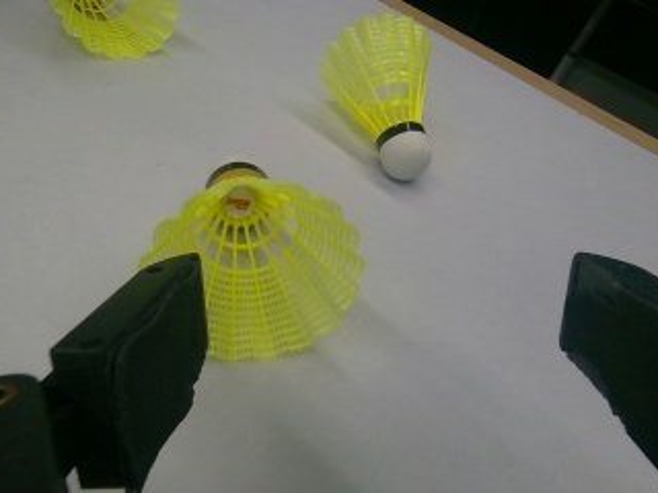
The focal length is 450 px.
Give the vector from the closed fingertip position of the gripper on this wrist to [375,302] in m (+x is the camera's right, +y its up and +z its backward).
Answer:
(0.006, -0.016, -0.067)

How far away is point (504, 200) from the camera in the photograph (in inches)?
9.87

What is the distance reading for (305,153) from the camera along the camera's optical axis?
0.234 meters

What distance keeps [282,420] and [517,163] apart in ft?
0.733

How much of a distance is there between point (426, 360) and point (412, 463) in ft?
0.126

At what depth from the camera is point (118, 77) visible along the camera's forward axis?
24.0 cm

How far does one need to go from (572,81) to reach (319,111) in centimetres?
149.9

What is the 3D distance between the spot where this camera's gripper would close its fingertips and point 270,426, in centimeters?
6.4

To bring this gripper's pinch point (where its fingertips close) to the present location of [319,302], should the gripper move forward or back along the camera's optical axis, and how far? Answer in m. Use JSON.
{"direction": "forward", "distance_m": 0.042}

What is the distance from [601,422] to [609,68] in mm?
1606

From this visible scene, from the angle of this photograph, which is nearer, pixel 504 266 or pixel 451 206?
pixel 504 266

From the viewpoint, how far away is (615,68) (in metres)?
1.402

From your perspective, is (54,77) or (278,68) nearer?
(54,77)

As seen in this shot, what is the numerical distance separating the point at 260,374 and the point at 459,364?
7.6cm

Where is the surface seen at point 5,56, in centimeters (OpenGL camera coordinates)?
(-16.2, 9.6, -22.8)

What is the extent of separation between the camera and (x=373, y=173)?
23.7cm

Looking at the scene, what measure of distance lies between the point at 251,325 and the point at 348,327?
0.037m

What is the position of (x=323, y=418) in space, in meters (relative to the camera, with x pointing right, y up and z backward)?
(-0.002, -0.055, -0.144)

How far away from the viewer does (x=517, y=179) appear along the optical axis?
26.8cm

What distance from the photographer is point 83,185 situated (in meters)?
0.184

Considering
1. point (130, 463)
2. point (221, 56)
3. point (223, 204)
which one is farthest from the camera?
point (221, 56)

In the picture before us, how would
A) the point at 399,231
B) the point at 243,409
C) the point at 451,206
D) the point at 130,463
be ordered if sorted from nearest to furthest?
1. the point at 130,463
2. the point at 243,409
3. the point at 399,231
4. the point at 451,206

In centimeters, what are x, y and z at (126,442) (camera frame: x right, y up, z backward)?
(-2.8, -2.7, -6.2)

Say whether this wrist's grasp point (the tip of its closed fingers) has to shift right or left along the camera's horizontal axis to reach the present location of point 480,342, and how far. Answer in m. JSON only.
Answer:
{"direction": "right", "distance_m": 0.049}

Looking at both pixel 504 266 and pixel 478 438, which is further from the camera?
pixel 504 266

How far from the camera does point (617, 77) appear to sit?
138.7cm

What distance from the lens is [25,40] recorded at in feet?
0.796
